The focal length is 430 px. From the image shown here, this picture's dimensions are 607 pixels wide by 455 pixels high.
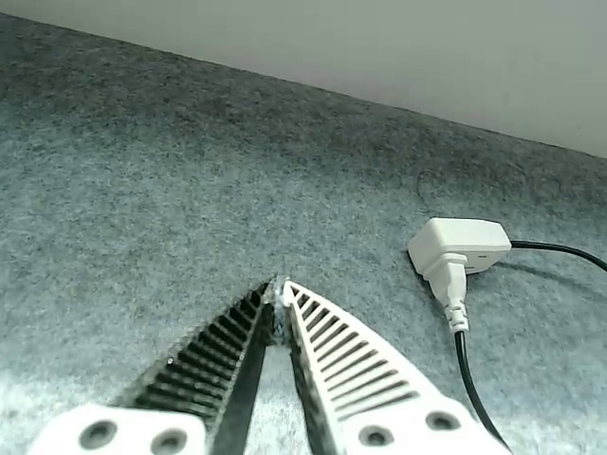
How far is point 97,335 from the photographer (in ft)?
0.546

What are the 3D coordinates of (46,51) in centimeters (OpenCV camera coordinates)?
(-15.7, -10.8, 26.2)

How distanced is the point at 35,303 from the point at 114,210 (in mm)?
55

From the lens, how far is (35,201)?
0.642 ft

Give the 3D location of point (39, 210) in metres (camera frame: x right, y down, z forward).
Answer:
(-0.118, -0.008, 0.193)

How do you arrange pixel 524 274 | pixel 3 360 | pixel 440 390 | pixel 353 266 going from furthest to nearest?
pixel 524 274 > pixel 353 266 > pixel 440 390 > pixel 3 360

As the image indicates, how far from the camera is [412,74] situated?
319mm

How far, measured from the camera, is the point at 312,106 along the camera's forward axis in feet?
1.000

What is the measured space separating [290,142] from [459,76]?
0.146m

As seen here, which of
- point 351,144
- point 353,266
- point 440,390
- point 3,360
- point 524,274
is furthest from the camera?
point 351,144

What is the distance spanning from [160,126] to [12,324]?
133mm

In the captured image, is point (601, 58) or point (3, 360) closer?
point (3, 360)

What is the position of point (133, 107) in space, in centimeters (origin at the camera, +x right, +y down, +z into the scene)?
(-10.0, -7.1, 25.2)

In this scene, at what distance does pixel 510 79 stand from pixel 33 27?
1.093ft

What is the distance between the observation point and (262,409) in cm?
16.6

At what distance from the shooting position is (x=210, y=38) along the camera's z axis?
0.967ft

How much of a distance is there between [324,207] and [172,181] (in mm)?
85

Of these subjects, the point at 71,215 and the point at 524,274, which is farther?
the point at 524,274

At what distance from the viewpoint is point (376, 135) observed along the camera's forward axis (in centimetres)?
30.5

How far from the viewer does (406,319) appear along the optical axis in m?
0.212

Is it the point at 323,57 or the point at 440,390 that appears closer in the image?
the point at 440,390

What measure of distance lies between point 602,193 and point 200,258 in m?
0.322

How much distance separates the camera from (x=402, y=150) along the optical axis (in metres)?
0.302
